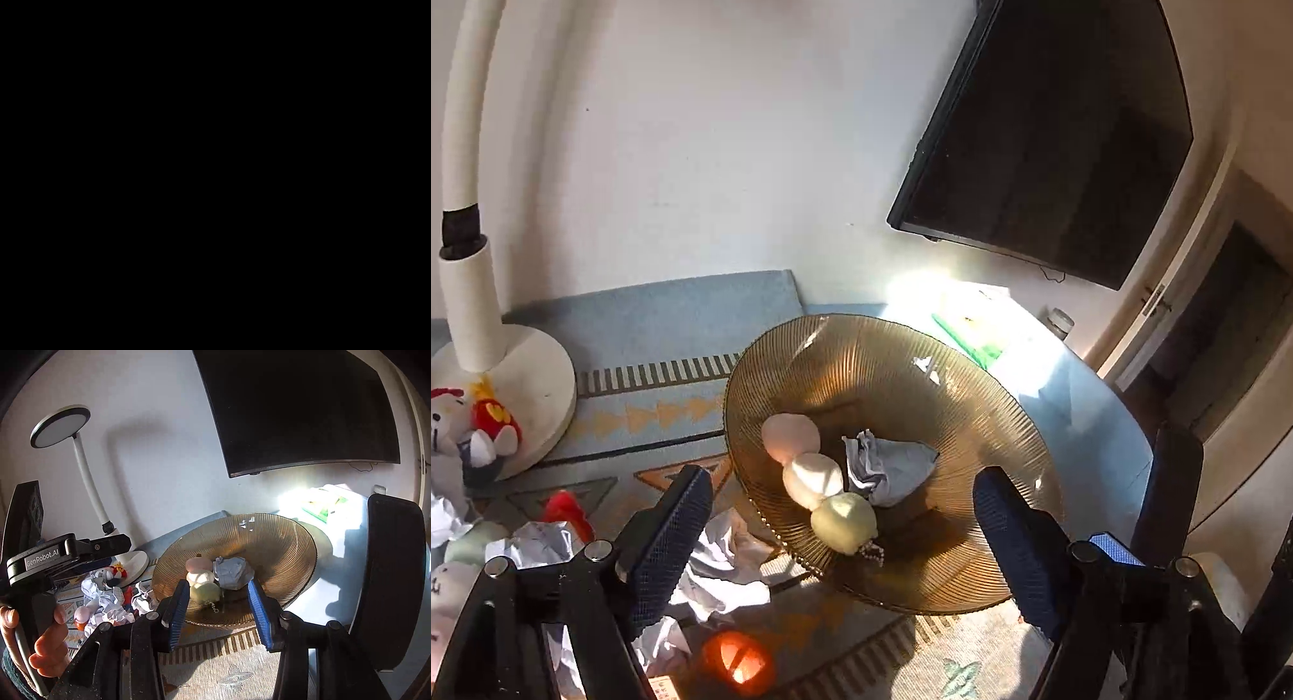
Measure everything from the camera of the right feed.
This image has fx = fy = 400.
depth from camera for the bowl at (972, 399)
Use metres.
around 0.376 m

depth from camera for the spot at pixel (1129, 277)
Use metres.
around 1.446 m

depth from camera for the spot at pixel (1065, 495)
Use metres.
around 0.405 m

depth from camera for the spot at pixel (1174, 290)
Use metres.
around 1.360 m

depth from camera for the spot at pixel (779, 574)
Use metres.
around 0.222 m

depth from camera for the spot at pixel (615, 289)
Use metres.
around 0.330 m

